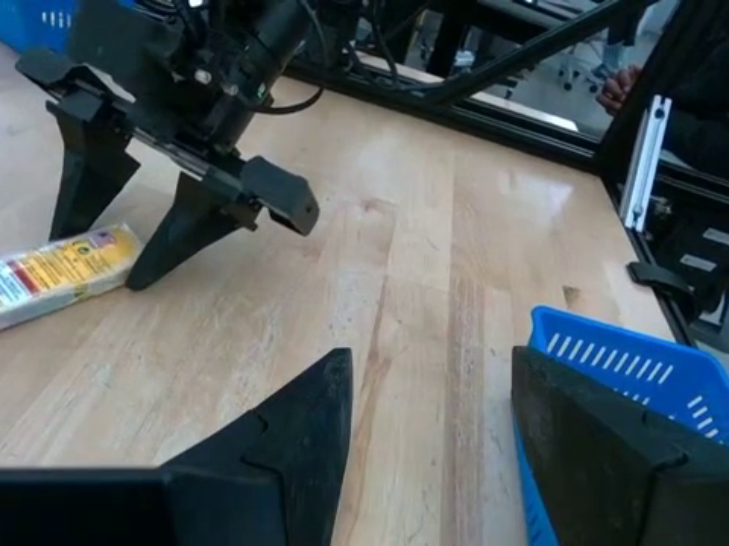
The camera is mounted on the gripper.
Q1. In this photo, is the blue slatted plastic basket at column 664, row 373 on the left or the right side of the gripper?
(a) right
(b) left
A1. a

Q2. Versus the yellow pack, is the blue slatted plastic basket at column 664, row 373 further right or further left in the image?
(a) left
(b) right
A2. b

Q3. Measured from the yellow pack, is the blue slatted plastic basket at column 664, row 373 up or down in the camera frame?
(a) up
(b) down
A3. b

